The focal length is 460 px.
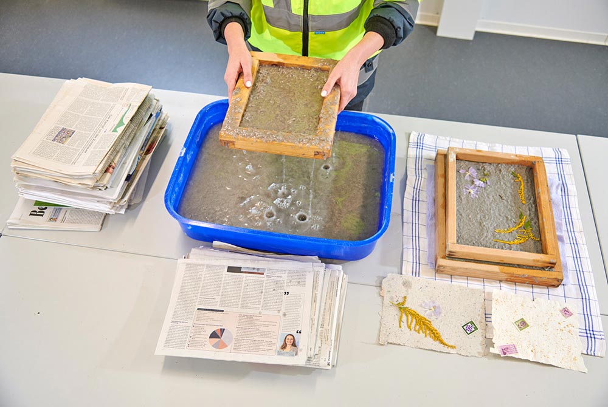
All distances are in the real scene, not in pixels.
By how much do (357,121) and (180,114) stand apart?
0.70 m

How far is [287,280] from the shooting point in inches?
53.5

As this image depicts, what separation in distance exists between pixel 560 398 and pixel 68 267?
4.79ft

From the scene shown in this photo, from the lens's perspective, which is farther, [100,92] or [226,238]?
[100,92]

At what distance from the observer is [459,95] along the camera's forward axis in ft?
9.57

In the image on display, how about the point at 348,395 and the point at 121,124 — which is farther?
the point at 121,124

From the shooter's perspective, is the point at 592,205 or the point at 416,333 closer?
the point at 416,333

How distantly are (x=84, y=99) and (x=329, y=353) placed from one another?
3.94 ft

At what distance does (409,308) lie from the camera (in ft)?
4.44

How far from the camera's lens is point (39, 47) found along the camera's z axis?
3.14 m

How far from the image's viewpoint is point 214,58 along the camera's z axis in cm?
307

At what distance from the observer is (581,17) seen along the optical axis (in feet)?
9.91

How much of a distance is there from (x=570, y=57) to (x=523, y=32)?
343mm

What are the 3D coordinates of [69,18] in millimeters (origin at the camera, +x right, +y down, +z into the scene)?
(-1676, -1321, 3305)

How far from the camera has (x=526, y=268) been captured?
138 cm

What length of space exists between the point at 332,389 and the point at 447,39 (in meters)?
2.69

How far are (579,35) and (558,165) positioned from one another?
79.2 inches

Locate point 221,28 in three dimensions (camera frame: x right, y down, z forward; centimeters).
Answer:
(-27, -56, 149)

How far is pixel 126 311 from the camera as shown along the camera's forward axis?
1.35m

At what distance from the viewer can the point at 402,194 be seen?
1.60 metres

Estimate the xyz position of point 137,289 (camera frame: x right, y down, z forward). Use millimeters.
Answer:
(-499, 258, 1390)
